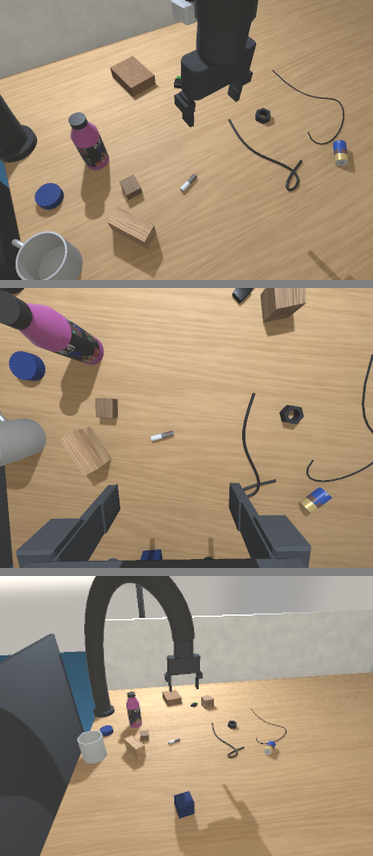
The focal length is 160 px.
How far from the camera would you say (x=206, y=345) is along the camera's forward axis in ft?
0.965

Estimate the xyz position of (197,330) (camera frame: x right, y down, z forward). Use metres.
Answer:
(0.020, -0.174, 0.290)

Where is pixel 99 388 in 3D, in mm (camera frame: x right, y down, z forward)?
(-166, -76, 310)

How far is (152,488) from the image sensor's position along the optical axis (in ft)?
1.131

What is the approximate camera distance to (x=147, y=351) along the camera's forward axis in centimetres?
29.7

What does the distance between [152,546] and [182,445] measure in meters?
0.244

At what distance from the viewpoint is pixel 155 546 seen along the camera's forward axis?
0.369 metres

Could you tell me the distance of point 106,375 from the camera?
30.6 cm

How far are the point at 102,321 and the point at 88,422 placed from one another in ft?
0.618

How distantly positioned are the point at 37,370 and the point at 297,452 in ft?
1.689

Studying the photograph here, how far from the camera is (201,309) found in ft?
0.932

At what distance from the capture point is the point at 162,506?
13.84 inches

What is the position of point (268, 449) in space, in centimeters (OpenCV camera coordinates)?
(16.4, 4.4, 32.7)

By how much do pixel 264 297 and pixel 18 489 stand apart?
60.7cm

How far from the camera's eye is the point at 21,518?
1.186ft

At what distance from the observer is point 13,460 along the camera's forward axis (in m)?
0.279

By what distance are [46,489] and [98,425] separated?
18.7 centimetres

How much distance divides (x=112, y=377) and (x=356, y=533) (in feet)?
1.985
